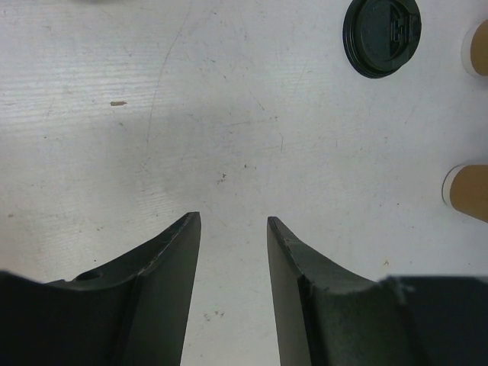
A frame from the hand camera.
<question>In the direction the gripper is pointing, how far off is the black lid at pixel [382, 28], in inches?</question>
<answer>9.4 inches</answer>
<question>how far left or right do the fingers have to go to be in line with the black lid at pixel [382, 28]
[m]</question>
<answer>Right by 0.145 meters</answer>
